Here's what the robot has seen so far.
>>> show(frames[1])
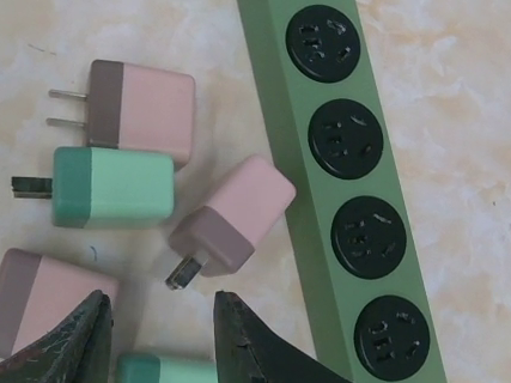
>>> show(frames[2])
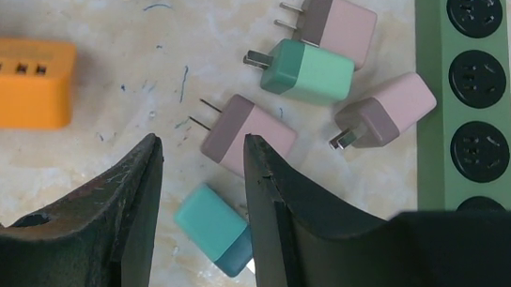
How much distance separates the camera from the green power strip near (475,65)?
251 millimetres

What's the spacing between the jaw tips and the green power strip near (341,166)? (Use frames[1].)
119 millimetres

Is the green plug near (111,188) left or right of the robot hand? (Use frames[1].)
left

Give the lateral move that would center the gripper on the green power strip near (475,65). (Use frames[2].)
166 millimetres to the right

